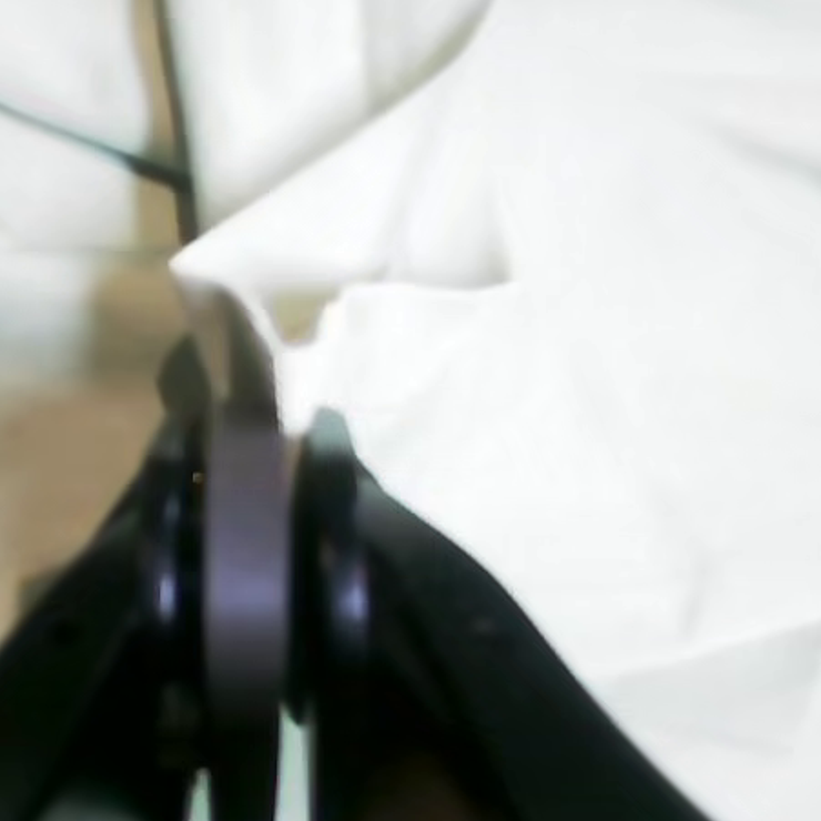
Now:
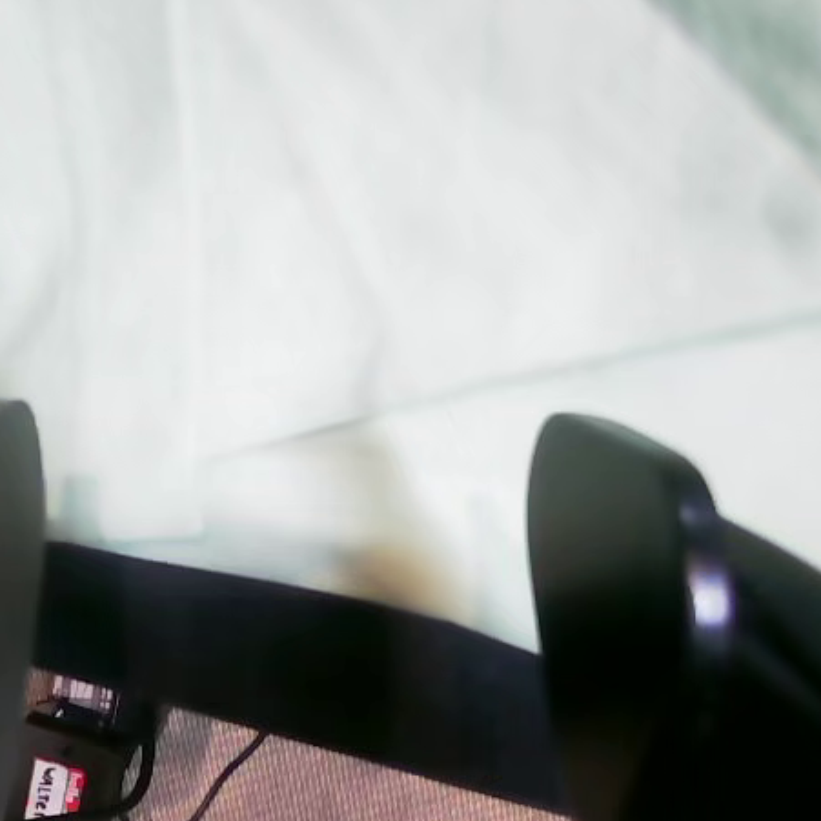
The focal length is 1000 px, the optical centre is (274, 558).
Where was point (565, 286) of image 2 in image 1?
hidden
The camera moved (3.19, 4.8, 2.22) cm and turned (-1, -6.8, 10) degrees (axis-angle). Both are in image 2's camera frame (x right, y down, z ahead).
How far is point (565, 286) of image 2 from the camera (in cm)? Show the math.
In image 1: hidden, so can't triangulate
Depth by eye ≈ 14.6 cm
